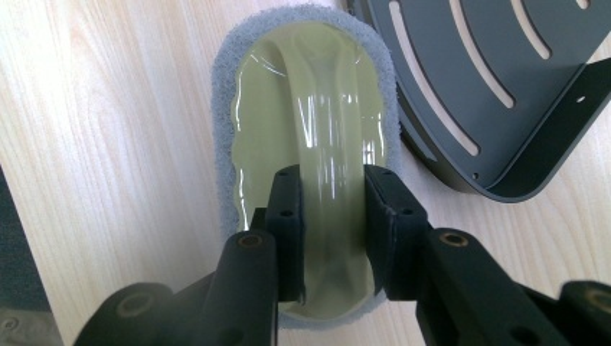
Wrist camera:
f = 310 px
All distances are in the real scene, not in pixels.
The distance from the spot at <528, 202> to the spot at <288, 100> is 21 centimeters.
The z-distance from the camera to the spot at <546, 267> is 22 centimeters.
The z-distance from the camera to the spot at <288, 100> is 10 centimeters.
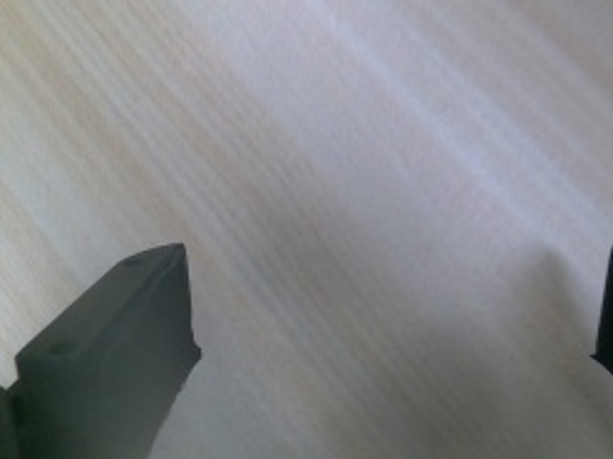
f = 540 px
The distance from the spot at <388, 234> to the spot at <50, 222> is 8 centimeters.
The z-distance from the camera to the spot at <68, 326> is 7 centimeters.
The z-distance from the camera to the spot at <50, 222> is 13 centimeters.
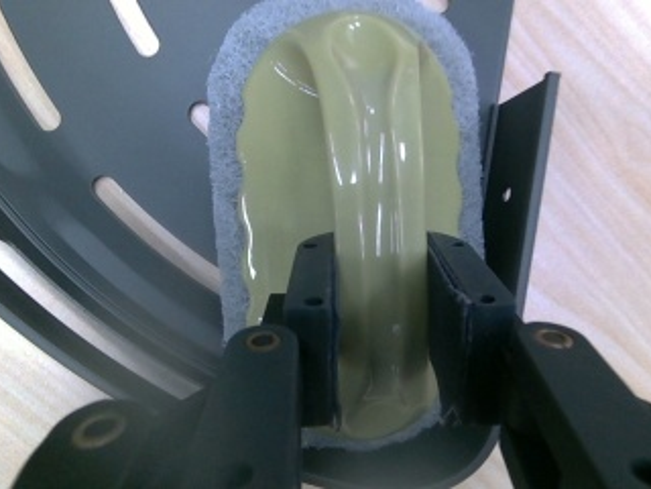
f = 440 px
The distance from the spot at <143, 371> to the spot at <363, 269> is 10 centimeters.
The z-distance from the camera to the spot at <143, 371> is 16 centimeters.
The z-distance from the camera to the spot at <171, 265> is 15 centimeters.
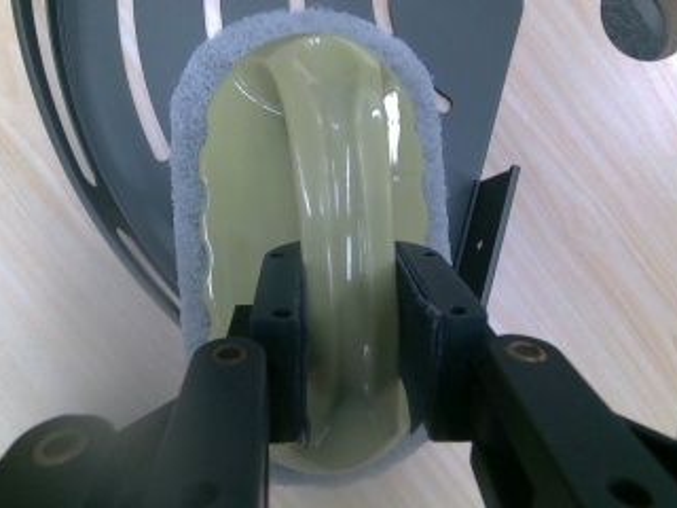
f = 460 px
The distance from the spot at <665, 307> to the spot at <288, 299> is 24 centimeters.
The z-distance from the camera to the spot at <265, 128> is 11 centimeters.
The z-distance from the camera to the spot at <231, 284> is 12 centimeters.
